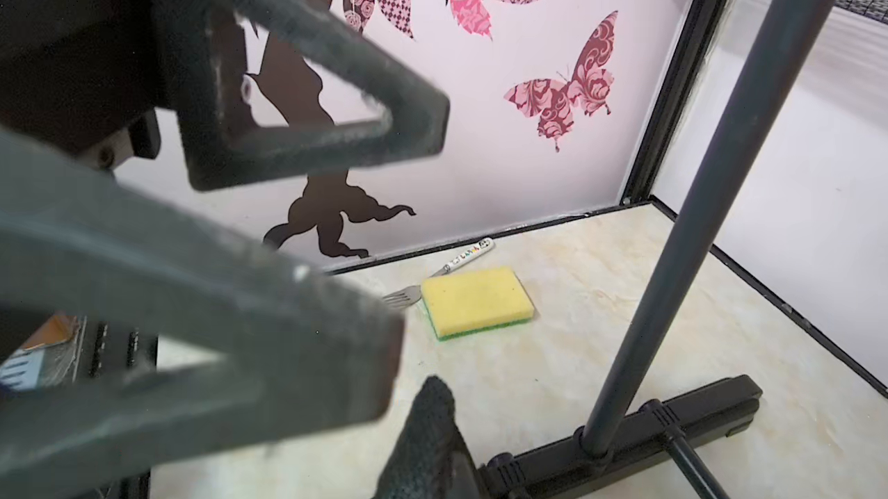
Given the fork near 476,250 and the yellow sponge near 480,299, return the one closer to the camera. The yellow sponge is nearer.
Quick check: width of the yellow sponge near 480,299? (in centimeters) Just about 7.0 centimeters.
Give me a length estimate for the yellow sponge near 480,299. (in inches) I make the yellow sponge near 480,299 about 4.7 inches.
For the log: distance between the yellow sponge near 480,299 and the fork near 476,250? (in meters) The distance is about 0.096 meters.
